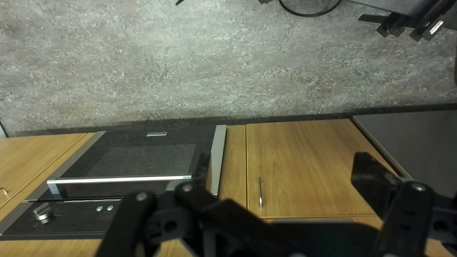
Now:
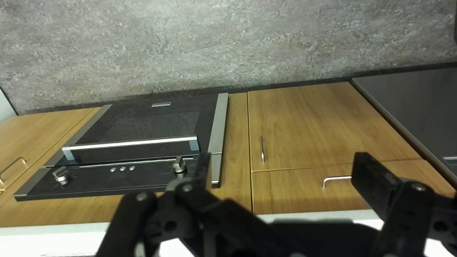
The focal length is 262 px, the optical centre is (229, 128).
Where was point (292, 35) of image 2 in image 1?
[293, 70]
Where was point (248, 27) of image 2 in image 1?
[249, 60]
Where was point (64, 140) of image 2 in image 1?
[52, 170]
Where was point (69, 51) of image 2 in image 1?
[66, 74]
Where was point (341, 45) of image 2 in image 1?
[342, 81]
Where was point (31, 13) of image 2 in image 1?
[31, 35]
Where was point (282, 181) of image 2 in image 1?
hidden
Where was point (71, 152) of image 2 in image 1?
[56, 185]
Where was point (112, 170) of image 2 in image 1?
[98, 208]
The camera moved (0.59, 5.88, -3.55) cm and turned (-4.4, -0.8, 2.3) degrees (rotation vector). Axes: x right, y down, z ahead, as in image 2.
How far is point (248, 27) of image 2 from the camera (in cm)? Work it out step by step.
Match in image 1: (249, 60)
Lens distortion: small
Without the rotation = (249, 60) rotated by (4.4, 0.8, -2.3) degrees = (250, 37)
Parallax in y = 37 - 27 = 10 px
Pixels from centre = 37 - 128 = -91 px
Depth = (focal length * move down - pixels from centre * move ahead) / parallax = (262 * 5.88 - (-91) * (-3.55)) / 10 = (1540.56 - 323.05) / 10 = 1217.51 / 10 = 121.8 cm
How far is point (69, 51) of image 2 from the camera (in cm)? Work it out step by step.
Match in image 1: (66, 74)
Lens distortion: small
Without the rotation = (66, 74) rotated by (4.4, 0.8, -2.3) degrees = (66, 60)
Parallax in y = 60 - 51 = 9 px, too small to triangulate
Estimated depth: about 133.5 cm
